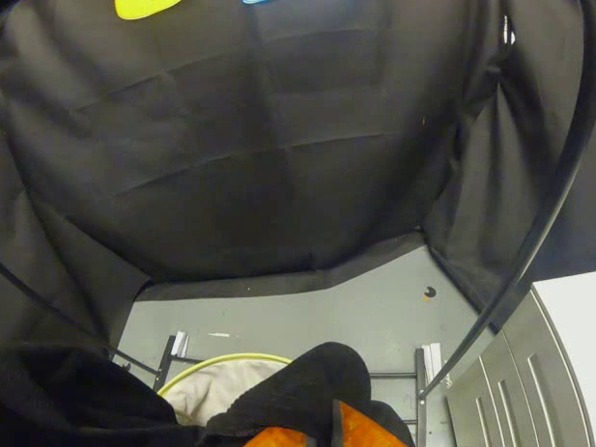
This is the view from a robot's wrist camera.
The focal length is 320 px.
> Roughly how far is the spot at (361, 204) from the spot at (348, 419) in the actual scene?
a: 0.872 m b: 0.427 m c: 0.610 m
a
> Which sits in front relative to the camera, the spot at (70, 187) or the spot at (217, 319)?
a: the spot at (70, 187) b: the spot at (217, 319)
a
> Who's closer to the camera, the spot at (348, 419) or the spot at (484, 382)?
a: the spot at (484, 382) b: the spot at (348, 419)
b
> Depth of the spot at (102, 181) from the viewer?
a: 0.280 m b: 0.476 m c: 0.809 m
c
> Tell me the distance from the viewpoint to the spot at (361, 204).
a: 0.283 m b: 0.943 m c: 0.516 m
b
